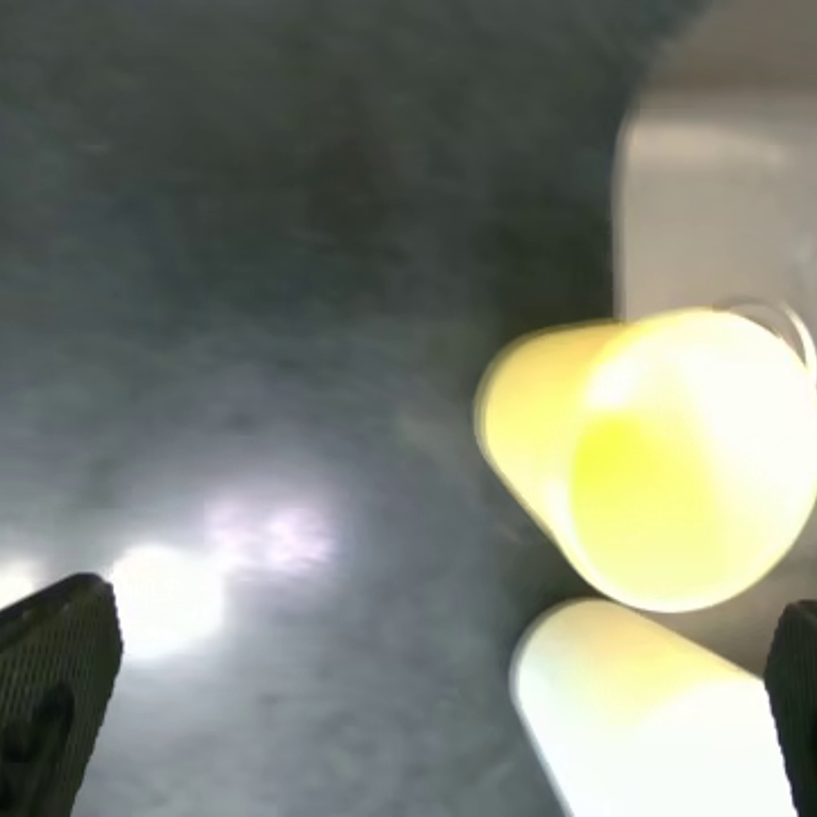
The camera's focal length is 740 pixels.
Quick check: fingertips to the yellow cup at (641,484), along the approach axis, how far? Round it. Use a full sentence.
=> Measured along the approach axis, the fingertips are short of the yellow cup at (641,484) by 0.13 m.
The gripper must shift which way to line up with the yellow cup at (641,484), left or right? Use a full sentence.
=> The side of the gripper that the yellow cup at (641,484) is on is the right.
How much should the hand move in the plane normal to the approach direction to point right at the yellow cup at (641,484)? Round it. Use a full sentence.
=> The in-plane displacement from the gripper axis to the yellow cup at (641,484) amounts to 0.06 m to the right and 0.05 m down.
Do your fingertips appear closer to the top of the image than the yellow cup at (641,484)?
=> No.
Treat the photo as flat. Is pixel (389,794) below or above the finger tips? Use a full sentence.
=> In the photo, pixel (389,794) is below the finger tips.
